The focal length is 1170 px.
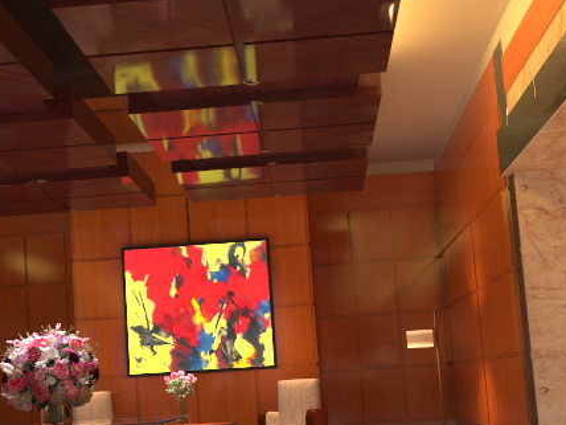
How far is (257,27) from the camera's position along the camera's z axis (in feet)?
25.7

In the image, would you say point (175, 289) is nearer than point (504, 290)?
No

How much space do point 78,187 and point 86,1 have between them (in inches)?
250

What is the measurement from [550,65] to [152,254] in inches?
322

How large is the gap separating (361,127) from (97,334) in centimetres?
601

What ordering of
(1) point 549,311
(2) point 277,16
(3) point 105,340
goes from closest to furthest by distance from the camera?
(2) point 277,16 < (1) point 549,311 < (3) point 105,340

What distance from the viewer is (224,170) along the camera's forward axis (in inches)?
507

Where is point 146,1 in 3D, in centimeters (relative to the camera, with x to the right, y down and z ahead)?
(-84, -129, 715)

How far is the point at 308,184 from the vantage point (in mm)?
14220

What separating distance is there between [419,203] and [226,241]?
12.1 feet

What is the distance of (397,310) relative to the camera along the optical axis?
58.3ft

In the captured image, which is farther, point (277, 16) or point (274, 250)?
point (274, 250)

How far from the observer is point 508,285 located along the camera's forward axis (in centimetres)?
1151

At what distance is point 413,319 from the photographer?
17696 mm

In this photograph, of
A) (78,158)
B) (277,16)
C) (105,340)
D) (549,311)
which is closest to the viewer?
(277,16)

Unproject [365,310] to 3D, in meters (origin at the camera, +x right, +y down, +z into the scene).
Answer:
(1.24, 1.47, 17.74)

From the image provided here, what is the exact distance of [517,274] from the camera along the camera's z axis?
11.2m

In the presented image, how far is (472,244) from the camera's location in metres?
14.1

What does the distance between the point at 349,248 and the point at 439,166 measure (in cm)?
194

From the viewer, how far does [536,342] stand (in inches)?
424

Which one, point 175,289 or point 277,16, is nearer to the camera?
point 277,16

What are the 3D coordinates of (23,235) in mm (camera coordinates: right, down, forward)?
(-4060, 351, 18126)

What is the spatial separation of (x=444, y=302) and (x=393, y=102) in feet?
14.0
